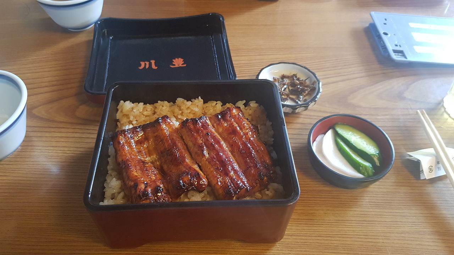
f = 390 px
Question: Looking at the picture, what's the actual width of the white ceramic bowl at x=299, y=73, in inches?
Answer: Approximately 2.7 inches.

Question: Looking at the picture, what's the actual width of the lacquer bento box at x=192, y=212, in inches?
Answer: Approximately 6.3 inches.

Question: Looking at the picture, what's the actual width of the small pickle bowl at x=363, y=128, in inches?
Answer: Approximately 3.2 inches.

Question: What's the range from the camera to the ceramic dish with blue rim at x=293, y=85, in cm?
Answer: Approximately 43.2 centimetres.

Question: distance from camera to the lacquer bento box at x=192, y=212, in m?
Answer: Approximately 0.277 metres.

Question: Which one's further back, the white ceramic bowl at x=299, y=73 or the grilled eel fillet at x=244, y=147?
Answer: The white ceramic bowl.

